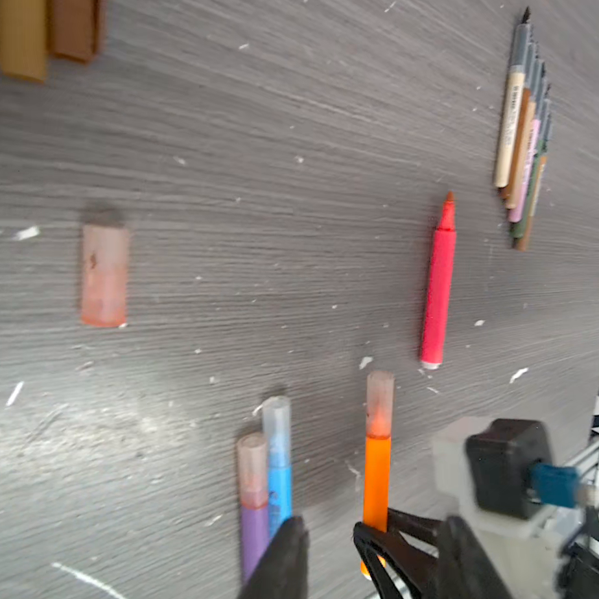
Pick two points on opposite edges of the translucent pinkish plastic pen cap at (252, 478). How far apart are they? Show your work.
True size ~ 3.8 cm
Edge pixels: (251, 434), (253, 508)
Apparent size = sqrt((253 - 251)**2 + (508 - 434)**2) = 74 px
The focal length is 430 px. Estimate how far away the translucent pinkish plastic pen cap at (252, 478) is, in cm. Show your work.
Depth = focal length * true size / apparent size = 430 * 3.8 / 74 = 22.1 cm
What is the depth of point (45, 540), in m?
0.181
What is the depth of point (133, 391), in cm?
19.3
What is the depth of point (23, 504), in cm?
17.3
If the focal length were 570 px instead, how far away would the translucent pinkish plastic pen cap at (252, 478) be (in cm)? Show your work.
Depth = focal length * true size / apparent size = 570 * 3.8 / 74 = 29.3 cm
